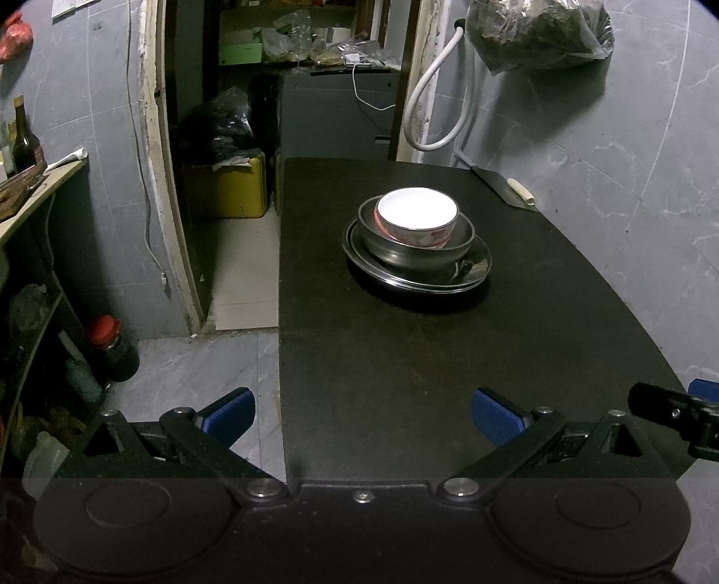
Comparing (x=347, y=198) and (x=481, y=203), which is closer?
(x=347, y=198)

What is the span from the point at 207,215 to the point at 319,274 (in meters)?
1.665

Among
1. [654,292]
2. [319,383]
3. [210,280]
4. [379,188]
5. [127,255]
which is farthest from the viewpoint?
[210,280]

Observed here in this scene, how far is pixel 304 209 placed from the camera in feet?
1.468

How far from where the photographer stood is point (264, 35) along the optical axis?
134.7 centimetres

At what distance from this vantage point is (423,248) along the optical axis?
0.306m

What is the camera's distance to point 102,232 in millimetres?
786

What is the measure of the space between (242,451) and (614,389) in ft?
3.097

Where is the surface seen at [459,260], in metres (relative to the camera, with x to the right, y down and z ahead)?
(0.100, -0.053, 0.342)

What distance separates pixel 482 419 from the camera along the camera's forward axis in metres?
0.136

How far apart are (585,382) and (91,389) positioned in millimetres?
1305

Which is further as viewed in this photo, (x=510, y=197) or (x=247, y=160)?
(x=247, y=160)

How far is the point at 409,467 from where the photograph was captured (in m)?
0.211

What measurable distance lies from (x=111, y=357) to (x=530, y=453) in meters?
1.238

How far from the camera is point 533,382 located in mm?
276

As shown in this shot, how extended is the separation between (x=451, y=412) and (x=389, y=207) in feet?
0.692

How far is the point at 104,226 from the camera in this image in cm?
77.5

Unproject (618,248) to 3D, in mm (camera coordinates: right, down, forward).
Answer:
(391, -96, 404)

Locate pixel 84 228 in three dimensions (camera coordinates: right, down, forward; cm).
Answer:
(-87.3, -25.7, 75.0)

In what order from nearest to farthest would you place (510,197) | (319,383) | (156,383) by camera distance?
(319,383), (510,197), (156,383)

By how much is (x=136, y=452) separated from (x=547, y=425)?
0.113 m

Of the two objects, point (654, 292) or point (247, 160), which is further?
point (247, 160)

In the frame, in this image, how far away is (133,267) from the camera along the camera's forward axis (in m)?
0.907
